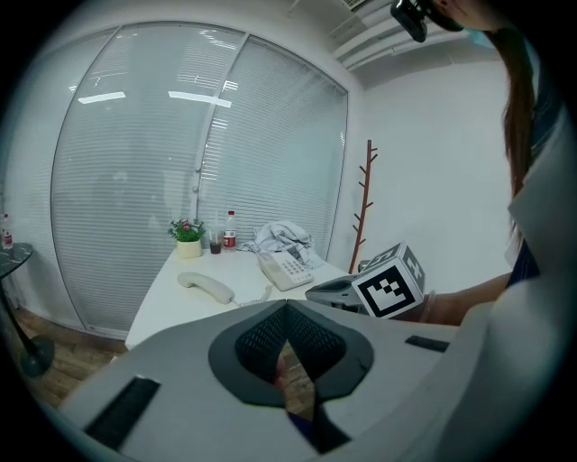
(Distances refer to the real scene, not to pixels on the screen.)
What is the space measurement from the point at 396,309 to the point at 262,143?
3.080 ft

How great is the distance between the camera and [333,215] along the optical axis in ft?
3.917

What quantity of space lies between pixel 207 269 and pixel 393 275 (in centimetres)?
58.0

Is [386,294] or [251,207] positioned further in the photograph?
[251,207]

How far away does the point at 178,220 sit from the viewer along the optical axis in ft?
1.990

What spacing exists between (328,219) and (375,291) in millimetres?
1083

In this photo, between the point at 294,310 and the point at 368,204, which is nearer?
the point at 294,310

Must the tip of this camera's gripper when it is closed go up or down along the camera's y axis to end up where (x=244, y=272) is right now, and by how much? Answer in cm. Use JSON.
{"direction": "down", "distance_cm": 11.4}

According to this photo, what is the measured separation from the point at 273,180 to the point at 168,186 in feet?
1.996

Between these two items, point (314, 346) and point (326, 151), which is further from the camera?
point (326, 151)

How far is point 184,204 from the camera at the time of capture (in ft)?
1.987

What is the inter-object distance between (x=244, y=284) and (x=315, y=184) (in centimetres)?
87.4

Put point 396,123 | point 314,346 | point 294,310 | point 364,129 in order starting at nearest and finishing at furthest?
1. point 314,346
2. point 294,310
3. point 396,123
4. point 364,129

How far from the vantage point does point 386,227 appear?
94.5 centimetres

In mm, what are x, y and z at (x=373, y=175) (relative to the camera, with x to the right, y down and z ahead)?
(708, -469, 986)

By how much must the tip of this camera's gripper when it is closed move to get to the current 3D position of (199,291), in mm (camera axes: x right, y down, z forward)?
(-277, 129, 238)

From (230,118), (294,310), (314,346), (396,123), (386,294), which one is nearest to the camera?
(314,346)

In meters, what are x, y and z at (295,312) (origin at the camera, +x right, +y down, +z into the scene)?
(0.005, 0.059, 0.090)

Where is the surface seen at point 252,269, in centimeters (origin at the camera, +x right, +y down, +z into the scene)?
(-15.5, 16.3, 56.1)

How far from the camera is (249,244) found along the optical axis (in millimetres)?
746

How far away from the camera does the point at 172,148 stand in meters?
0.505

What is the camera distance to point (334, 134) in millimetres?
1014

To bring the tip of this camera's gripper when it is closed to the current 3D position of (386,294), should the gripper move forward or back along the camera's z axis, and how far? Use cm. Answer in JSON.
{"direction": "forward", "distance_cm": 2.0}

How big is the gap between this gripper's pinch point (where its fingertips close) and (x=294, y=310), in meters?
0.020

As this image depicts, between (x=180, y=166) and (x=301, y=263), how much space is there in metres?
0.800

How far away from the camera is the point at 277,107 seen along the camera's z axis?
28.69 inches

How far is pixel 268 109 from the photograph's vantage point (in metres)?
0.703
